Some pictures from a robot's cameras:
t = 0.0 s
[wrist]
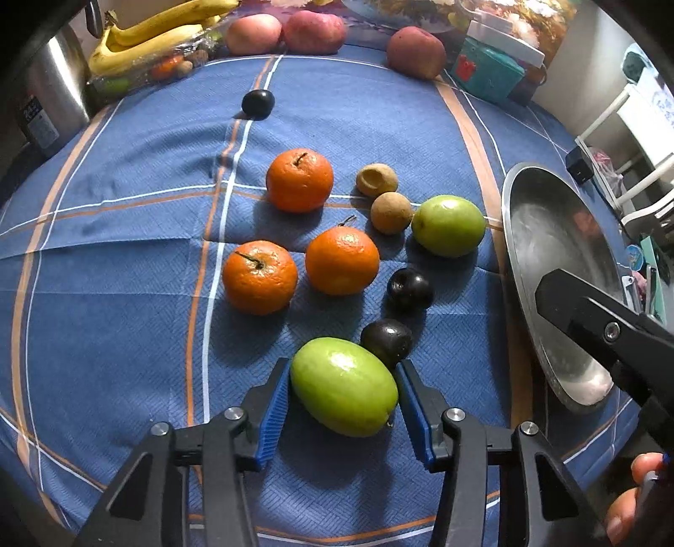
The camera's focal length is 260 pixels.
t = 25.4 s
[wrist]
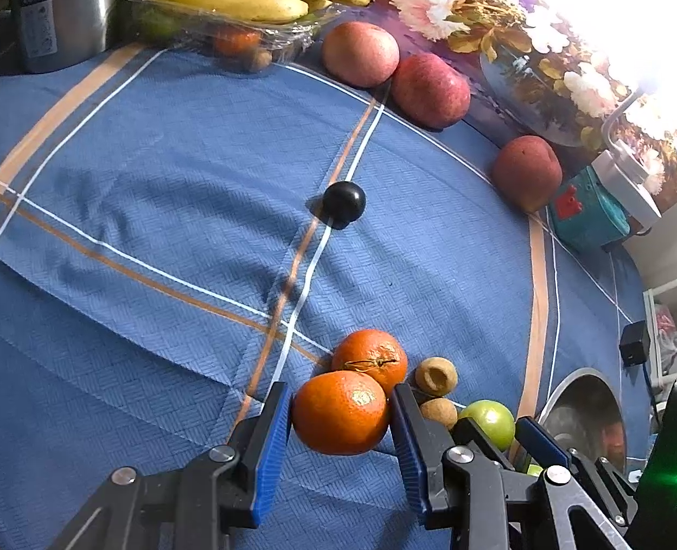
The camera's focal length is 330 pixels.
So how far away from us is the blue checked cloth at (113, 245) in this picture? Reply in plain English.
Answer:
The blue checked cloth at (113, 245) sits 6.1 inches from the camera.
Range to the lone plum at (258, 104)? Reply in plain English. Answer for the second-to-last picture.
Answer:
The range from the camera to the lone plum at (258, 104) is 6.3 inches.
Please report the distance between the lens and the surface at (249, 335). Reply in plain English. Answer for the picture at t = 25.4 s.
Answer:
Relative to the camera, the surface at (249, 335) sits at a depth of 6.6 inches.
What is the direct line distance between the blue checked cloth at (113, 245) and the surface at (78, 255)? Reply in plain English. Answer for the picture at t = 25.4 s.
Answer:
As the crow flies, the blue checked cloth at (113, 245) to the surface at (78, 255) is 0.9 inches.
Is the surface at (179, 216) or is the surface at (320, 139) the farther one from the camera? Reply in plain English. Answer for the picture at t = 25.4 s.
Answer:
Of the surface at (179, 216) and the surface at (320, 139), the more remote from the camera is the surface at (320, 139).
